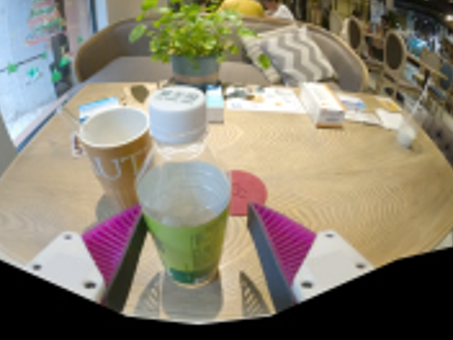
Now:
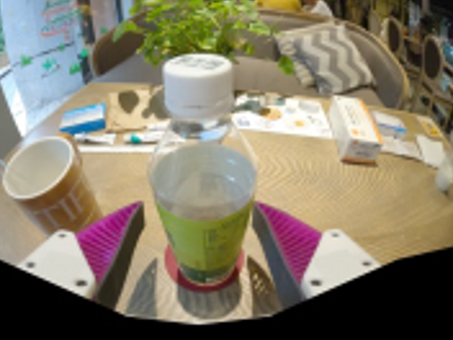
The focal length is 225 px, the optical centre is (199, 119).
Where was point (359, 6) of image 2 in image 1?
[319, 8]
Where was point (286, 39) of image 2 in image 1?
[254, 42]
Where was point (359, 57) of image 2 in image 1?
[320, 55]
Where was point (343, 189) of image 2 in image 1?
[321, 143]
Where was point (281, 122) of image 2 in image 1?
[265, 104]
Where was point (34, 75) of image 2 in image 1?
[19, 83]
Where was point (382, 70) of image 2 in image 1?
[343, 65]
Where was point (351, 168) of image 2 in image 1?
[323, 131]
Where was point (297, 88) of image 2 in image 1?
[269, 83]
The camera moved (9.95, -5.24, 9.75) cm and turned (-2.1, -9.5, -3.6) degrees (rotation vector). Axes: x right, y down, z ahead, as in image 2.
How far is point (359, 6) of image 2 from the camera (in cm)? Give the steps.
Match in image 1: (319, 8)
Lens distortion: too large to triangulate
Depth ≈ 408.4 cm
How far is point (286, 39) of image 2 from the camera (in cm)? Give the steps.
Match in image 1: (254, 42)
Lens distortion: too large to triangulate
Depth ≈ 117.8 cm
